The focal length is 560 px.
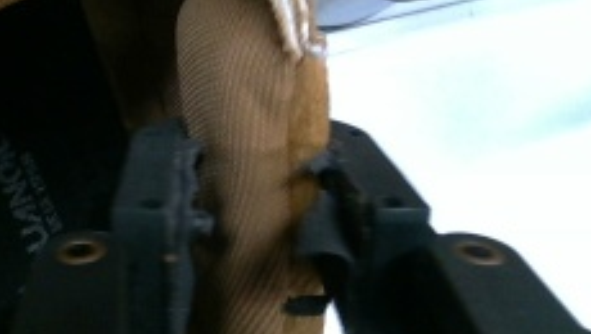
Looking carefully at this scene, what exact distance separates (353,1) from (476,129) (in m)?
0.116

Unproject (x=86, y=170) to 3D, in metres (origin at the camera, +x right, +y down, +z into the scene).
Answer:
(-0.064, 0.001, 0.162)

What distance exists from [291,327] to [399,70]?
0.701 feet

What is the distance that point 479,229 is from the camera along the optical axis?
0.305 meters

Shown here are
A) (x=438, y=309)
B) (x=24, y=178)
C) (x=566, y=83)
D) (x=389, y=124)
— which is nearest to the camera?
(x=438, y=309)

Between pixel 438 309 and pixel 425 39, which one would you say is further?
pixel 425 39

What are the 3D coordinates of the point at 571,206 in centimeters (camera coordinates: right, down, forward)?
(14.9, 2.1, 33.8)

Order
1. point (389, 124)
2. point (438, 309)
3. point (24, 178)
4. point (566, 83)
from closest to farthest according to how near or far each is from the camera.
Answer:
point (438, 309) < point (24, 178) < point (389, 124) < point (566, 83)

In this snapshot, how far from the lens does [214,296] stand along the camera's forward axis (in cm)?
8.4

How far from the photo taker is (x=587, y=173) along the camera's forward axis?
343mm

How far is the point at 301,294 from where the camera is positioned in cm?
8.6

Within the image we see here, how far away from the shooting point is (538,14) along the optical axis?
1.067 feet

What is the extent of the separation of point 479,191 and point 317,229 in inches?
9.32

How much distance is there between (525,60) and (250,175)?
0.907 ft

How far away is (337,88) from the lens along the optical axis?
0.263m

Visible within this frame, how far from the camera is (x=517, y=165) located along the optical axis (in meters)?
0.317

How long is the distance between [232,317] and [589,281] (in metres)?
0.314

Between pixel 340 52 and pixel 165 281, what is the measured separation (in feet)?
0.667

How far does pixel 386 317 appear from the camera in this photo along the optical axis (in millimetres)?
82

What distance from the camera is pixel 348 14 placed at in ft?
0.766

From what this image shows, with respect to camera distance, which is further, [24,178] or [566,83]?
[566,83]

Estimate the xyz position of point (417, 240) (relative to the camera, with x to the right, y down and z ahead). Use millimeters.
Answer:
(16, 10, 80)

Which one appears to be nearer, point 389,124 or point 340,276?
point 340,276
